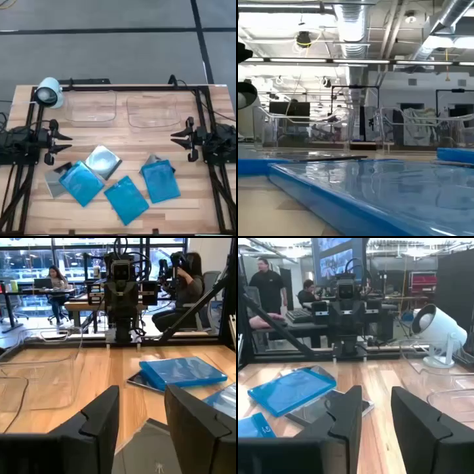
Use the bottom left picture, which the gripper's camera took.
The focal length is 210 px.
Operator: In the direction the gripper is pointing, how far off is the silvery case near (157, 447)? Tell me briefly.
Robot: 15.5 cm more.
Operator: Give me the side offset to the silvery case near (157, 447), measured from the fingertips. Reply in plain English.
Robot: 3.8 cm to the right to line up with the silvery case near (157, 447).
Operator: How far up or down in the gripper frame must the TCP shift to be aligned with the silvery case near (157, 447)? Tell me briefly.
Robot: About 17.8 cm down.
